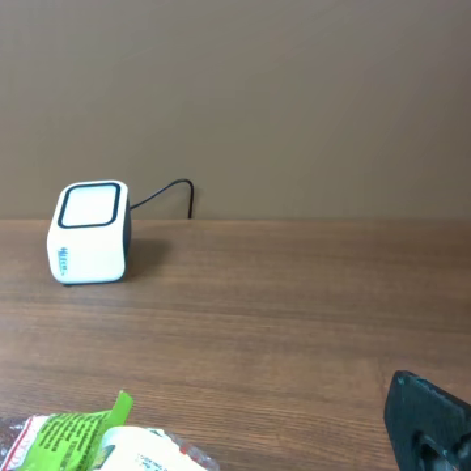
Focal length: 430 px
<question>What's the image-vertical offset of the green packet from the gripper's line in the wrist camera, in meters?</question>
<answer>0.155 down</answer>
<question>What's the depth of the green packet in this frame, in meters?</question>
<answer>0.259</answer>
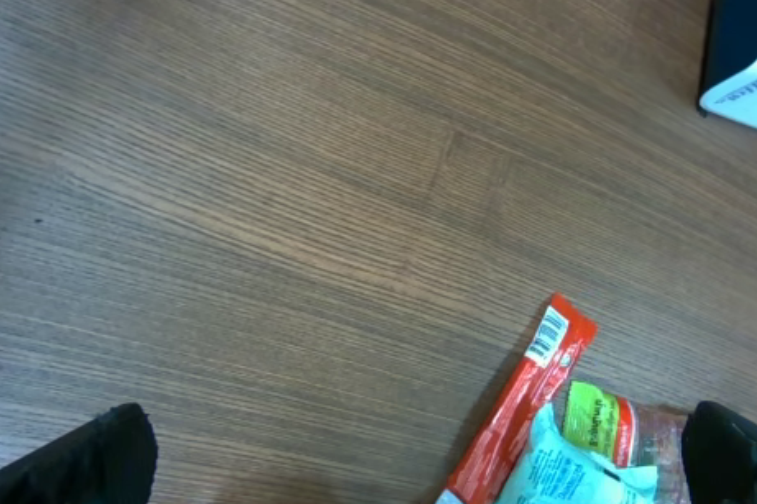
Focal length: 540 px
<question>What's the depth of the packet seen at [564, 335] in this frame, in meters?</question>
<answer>0.307</answer>
